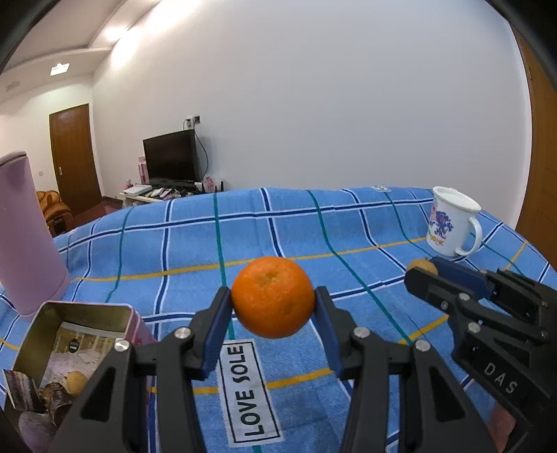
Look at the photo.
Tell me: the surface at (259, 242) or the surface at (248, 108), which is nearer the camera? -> Looking at the surface at (259, 242) and the surface at (248, 108), the camera sits closer to the surface at (259, 242).
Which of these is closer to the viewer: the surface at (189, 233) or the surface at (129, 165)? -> Measured from the camera, the closer of the surface at (189, 233) and the surface at (129, 165) is the surface at (189, 233).
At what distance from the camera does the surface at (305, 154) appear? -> Looking through the camera, the surface at (305, 154) is about 126.8cm away.
